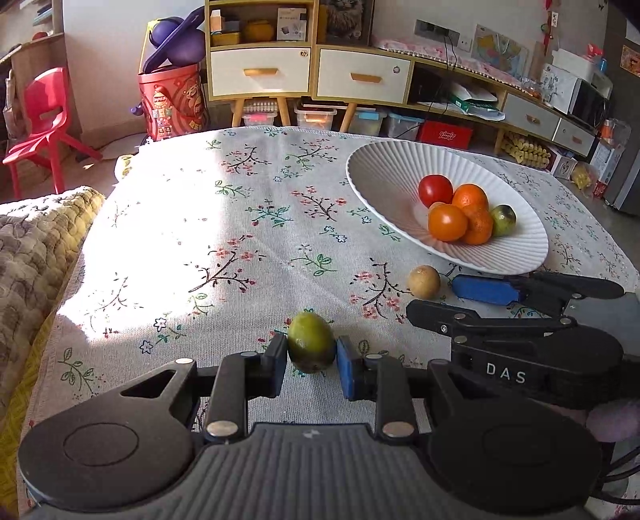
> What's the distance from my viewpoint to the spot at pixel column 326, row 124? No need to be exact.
45 inches
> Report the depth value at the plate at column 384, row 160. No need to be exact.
12 inches
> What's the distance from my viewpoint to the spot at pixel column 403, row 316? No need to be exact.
8 inches
